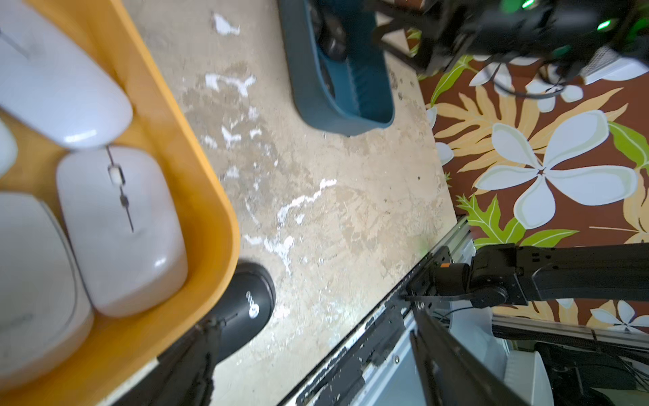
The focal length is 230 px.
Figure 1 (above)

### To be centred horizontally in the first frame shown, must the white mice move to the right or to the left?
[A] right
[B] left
A

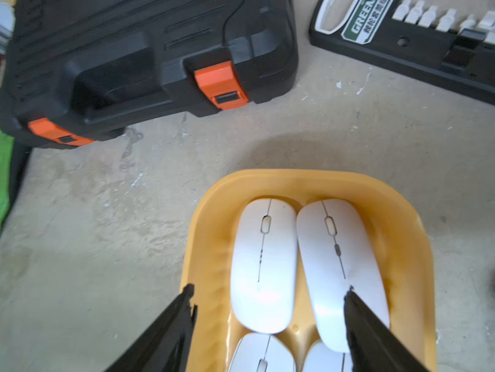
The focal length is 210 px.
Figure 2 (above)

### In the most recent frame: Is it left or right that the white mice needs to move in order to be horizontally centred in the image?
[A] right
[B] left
B

